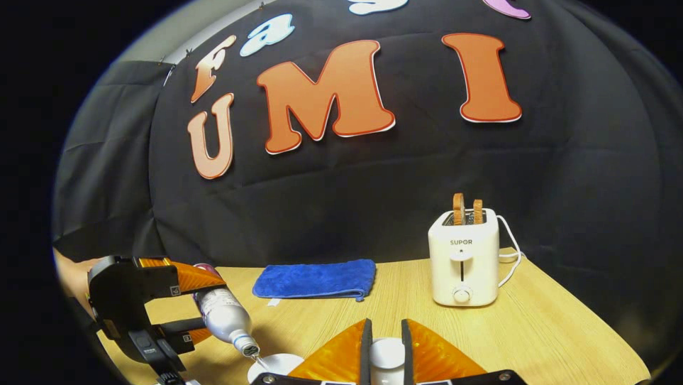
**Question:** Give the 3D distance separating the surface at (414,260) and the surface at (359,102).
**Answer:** 479 mm

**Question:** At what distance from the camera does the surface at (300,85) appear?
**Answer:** 537 mm

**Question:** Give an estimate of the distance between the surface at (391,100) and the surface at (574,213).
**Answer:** 572 mm

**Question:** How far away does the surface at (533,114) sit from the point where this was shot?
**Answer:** 352 mm

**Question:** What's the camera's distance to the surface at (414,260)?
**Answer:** 552 mm

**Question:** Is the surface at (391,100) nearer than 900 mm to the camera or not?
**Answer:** yes

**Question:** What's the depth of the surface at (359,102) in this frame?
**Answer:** 500 mm

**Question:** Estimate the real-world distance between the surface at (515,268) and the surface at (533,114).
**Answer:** 416 mm

